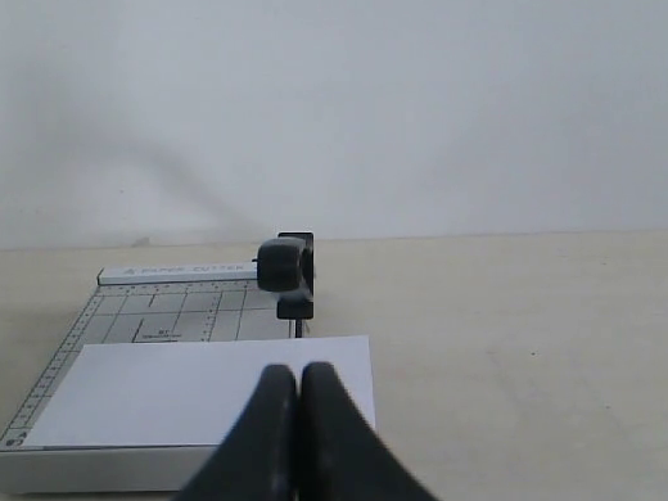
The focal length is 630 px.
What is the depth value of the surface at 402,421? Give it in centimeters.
Approximately 43.6 centimeters.
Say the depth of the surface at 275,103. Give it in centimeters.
Approximately 63.1 centimeters.
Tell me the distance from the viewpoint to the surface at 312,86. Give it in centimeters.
Approximately 62.3 centimeters.
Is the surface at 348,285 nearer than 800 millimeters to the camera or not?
Yes.
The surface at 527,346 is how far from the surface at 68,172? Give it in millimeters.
Approximately 491 millimeters.
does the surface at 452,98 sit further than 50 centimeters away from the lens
Yes.
